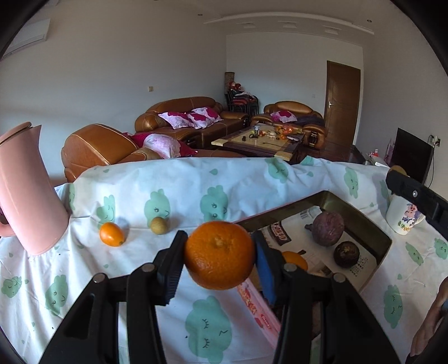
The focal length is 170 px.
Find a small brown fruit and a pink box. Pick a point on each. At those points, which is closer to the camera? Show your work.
Small brown fruit: at (159, 225), depth ≈ 22.6 cm
Pink box: at (259, 312), depth ≈ 11.7 cm
Compare the depths: 11.7 < 22.6
Closer to the camera: pink box
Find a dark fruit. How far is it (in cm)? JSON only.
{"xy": [346, 254], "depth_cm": 16.1}
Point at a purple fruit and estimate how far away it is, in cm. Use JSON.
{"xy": [327, 228], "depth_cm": 17.9}
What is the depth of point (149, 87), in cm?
222.4
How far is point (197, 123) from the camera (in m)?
2.420
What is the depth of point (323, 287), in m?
0.061
